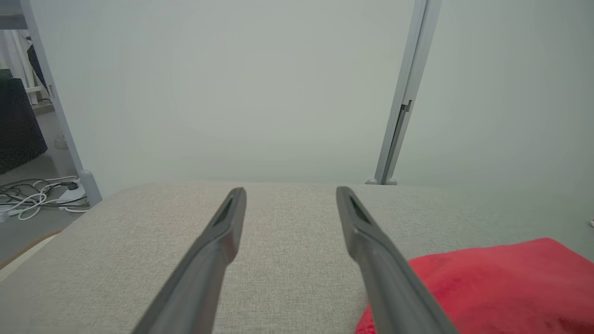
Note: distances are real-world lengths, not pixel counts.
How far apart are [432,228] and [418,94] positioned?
1.621 ft

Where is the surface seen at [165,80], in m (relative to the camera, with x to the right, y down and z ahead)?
(-0.363, -0.269, 0.614)

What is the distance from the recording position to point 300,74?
2.054ft

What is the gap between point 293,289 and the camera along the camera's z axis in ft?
0.78

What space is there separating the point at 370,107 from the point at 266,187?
43.4 cm

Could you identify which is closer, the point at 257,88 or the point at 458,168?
the point at 257,88

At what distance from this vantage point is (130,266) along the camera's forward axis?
25.5 cm

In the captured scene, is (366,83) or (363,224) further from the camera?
(366,83)

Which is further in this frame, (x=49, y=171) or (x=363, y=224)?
(x=49, y=171)

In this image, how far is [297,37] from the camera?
1.917ft

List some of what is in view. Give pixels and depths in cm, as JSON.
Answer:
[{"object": "red cloth garment", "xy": [500, 283], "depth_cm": 18.5}]

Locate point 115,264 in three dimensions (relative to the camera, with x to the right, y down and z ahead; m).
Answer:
(-0.213, 0.102, 0.257)

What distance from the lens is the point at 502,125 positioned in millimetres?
717

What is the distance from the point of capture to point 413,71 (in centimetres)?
64.4

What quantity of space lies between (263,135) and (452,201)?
0.52 metres

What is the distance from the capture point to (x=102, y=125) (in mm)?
661

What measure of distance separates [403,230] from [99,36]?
2.723 feet

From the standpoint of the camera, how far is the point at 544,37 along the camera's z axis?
59.8 cm
